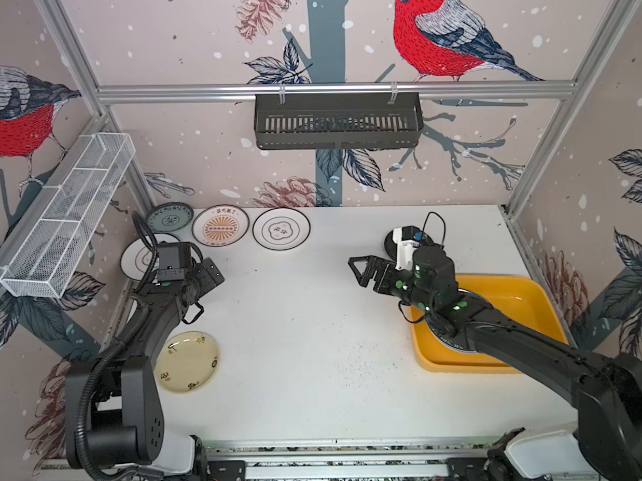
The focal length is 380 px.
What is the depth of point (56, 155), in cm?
85.4
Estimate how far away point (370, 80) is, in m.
0.95
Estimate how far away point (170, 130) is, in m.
1.06
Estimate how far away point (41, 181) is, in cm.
79.2
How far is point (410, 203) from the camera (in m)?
1.24
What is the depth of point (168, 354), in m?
0.92
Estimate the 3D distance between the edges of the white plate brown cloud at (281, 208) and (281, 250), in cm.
15.3
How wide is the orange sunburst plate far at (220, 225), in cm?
18.2
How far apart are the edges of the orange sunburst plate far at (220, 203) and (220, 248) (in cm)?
16.6
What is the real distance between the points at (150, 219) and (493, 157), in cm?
107.3
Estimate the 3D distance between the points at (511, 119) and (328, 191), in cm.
55.8
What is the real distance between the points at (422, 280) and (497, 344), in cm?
15.3
